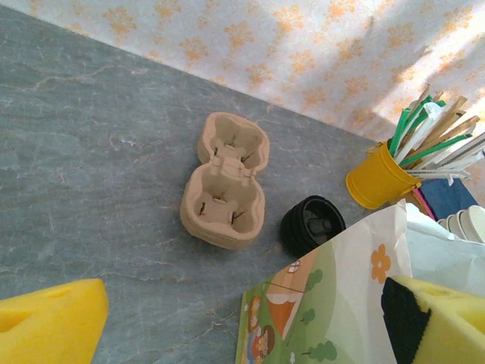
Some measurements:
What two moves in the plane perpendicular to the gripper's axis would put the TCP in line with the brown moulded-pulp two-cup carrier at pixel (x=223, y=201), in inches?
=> left: 1.1 and down: 5.5
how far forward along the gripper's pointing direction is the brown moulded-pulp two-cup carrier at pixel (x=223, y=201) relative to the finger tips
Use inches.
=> 12.0
